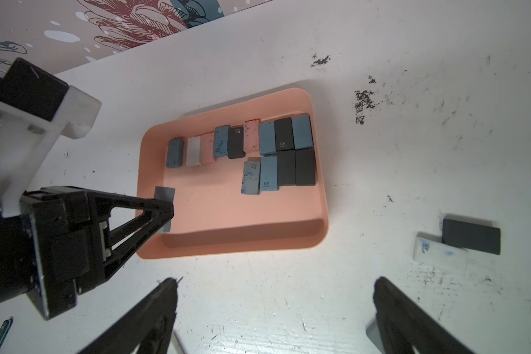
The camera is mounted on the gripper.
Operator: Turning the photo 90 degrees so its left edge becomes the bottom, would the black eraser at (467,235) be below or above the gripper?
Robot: Above
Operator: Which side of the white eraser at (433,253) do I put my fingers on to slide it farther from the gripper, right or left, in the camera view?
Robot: Left
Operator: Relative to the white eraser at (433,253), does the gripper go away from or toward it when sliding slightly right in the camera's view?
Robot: Toward
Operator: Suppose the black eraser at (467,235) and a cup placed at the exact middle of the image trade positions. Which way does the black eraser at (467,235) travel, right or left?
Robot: Left
